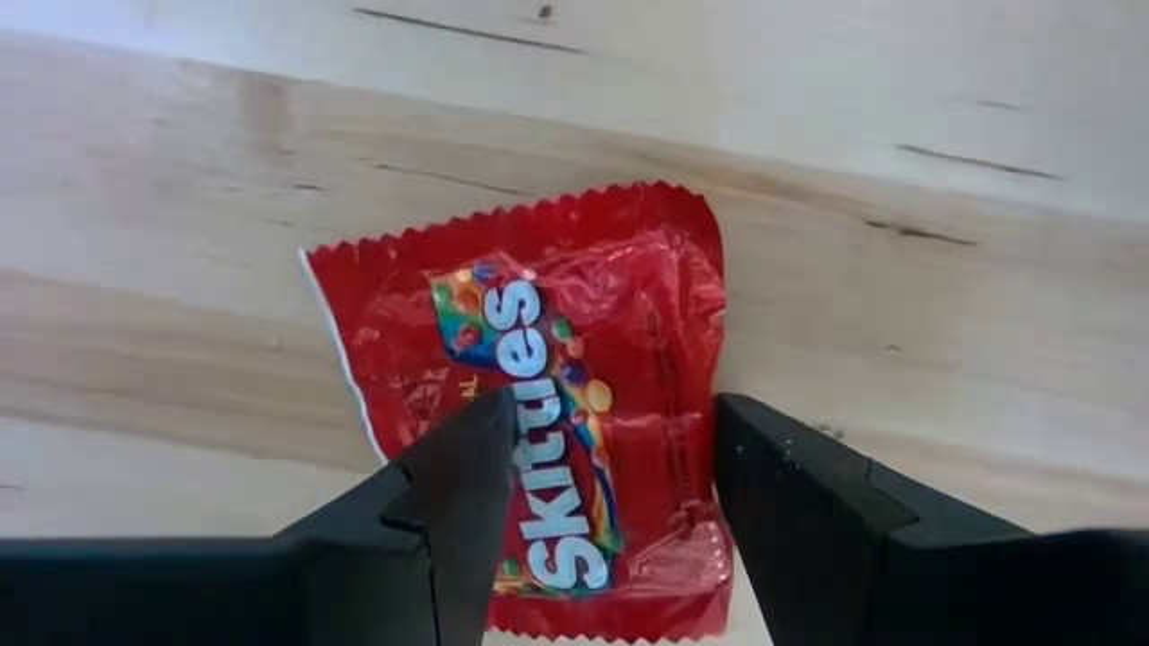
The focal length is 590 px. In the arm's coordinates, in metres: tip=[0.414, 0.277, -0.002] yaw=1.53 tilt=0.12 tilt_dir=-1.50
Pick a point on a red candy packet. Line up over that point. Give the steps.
Red candy packet: at (593, 305)
Where the gripper would land: (628, 420)
Error right in the image ≈ -0.006 m
Error up in the image ≈ 0.025 m
Image right, in the arm's axes = (cos(yaw), sin(yaw)) = (cos(1.53), sin(1.53)) = (0.041, 0.999)
Image up, in the arm's axes = (-sin(yaw), cos(yaw)) = (-0.999, 0.041)
Move = error right * image right + error up * image up = -0.006 * (0.041, 0.999) + 0.025 * (-0.999, 0.041) = (-0.025, -0.005) m
New position = tip + move = (0.414, 0.277) + (-0.025, -0.005) = (0.389, 0.272) m
Length of the move = sqrt((-0.025)^2 + (-0.005)^2) = 0.025 m
Already lined up (within 0.02 m)? 0.025 >= 0.02, so no
